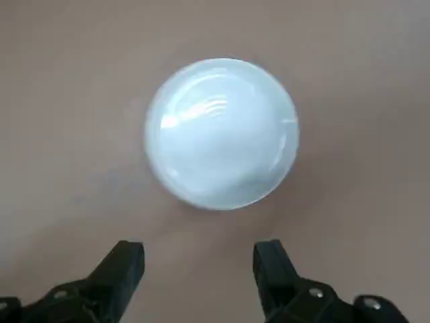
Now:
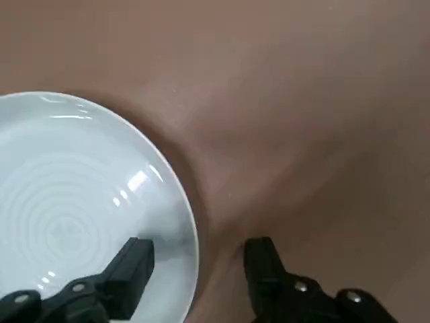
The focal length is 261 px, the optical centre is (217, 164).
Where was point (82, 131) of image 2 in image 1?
[252, 87]
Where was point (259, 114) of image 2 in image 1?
[334, 112]
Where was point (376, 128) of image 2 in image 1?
[378, 136]
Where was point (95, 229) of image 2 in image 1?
[236, 136]
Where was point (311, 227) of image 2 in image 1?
[335, 170]
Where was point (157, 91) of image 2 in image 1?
[293, 83]
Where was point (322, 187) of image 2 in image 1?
[346, 153]
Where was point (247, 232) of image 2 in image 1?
[307, 162]
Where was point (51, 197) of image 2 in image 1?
[220, 113]
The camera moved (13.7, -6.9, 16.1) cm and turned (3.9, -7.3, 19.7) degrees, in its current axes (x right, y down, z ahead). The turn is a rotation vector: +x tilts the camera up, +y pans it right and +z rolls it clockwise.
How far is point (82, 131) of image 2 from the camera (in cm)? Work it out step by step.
In image 1: (252, 87)
Lens distortion: small
Without the rotation = (252, 87) rotated by (-3.9, 7.3, -19.7) degrees = (260, 92)
Shift in x = 260 - 82 = 178 px
Pixels from centre = 260 - 217 = 43 px
Depth = (focal length * move right - pixels from centre * move ahead) / shift = (261 * 13.7 - 43 * 16.1) / 178 = (3575.7 - 692.3) / 178 = 2883.4 / 178 = 16.2 cm
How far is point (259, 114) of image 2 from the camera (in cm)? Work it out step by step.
In image 1: (334, 112)
Lens distortion: small
Without the rotation = (334, 112) rotated by (-3.9, 7.3, -19.7) degrees = (350, 84)
Shift in x = 350 - 259 = 91 px
Pixels from centre = 350 - 217 = 133 px
Depth = (focal length * move right - pixels from centre * move ahead) / shift = (261 * 13.7 - 133 * 16.1) / 91 = (3575.7 - 2141.3) / 91 = 1434.4 / 91 = 15.8 cm
